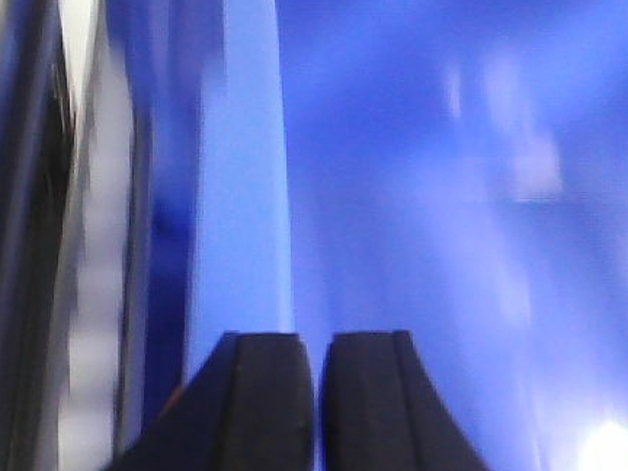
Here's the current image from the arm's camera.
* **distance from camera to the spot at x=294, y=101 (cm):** 36.6
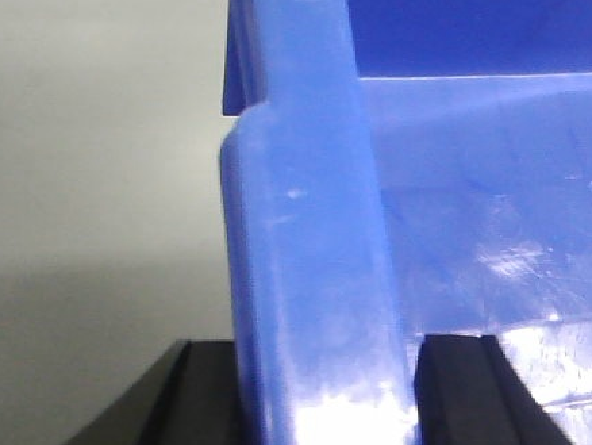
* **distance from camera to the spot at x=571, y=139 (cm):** 31.5
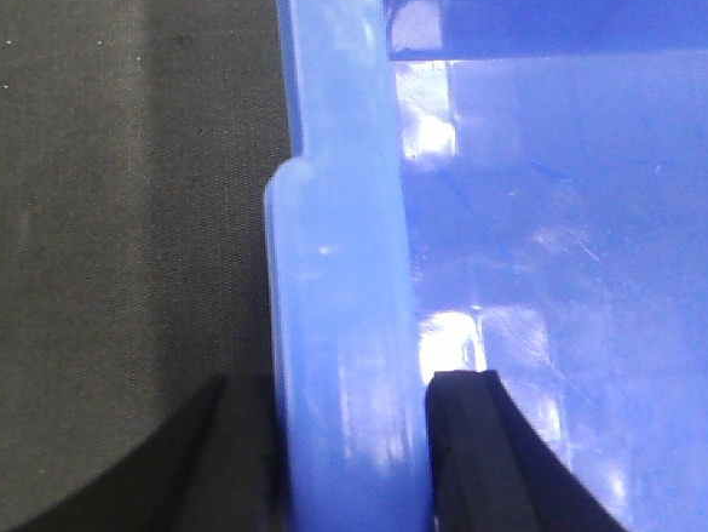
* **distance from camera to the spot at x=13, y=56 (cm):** 30.8
